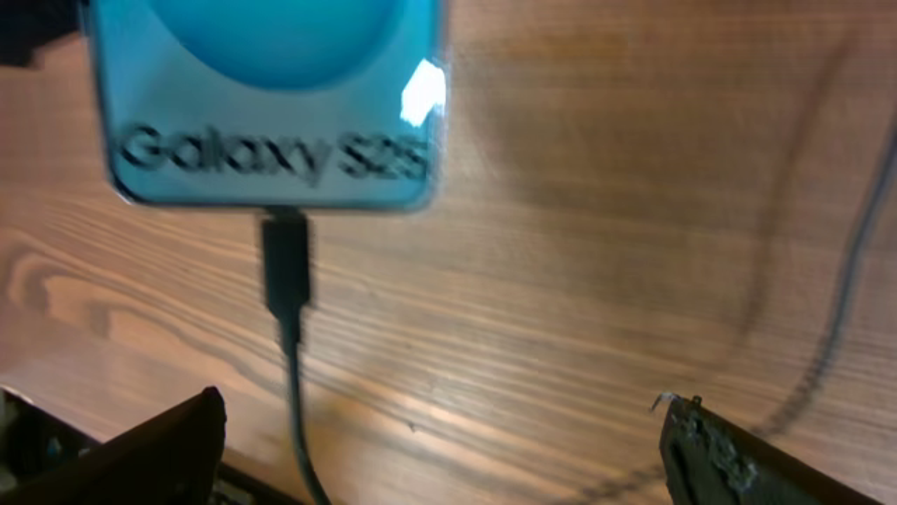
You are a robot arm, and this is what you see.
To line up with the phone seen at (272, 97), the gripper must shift left.
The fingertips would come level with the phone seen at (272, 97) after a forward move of 2.4 cm.
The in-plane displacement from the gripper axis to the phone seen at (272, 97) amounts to 3.5 cm to the left and 6.1 cm up.
